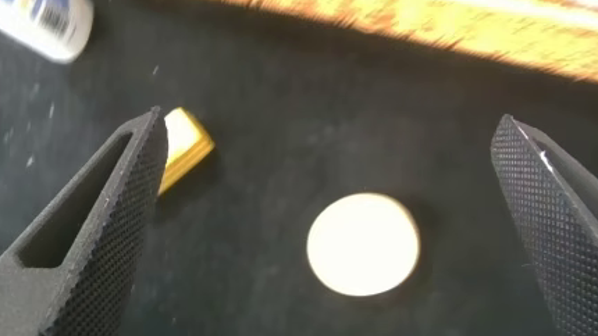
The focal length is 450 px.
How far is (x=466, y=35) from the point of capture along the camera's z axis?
0.923 ft

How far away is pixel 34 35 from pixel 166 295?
7.66 inches

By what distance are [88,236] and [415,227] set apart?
0.235m

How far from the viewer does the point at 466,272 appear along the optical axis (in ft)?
0.917

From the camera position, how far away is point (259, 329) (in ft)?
0.956

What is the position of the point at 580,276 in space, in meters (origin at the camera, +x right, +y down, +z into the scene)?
(0.052, 0.020, 0.084)

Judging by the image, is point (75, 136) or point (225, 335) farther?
point (75, 136)

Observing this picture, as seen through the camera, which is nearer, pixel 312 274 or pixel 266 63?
pixel 312 274

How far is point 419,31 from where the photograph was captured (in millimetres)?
292

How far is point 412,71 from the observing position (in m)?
0.301

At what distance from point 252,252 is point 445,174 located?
135mm

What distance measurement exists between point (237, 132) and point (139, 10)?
0.410ft

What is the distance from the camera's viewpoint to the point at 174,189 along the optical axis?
1.030 ft

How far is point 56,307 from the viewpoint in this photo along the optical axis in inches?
2.74

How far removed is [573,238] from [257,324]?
0.779 feet

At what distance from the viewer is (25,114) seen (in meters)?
0.336

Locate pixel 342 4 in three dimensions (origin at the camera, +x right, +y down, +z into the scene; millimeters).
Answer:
(28, -105, 287)

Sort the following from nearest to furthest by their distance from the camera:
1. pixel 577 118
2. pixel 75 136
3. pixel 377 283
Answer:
pixel 377 283 → pixel 577 118 → pixel 75 136

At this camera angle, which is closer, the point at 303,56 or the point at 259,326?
the point at 259,326

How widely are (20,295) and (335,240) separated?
208 millimetres

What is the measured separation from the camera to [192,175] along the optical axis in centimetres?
31.3

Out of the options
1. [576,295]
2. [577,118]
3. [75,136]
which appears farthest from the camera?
[75,136]

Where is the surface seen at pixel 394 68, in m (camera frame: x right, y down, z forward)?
(0.064, -0.067, 0.303)
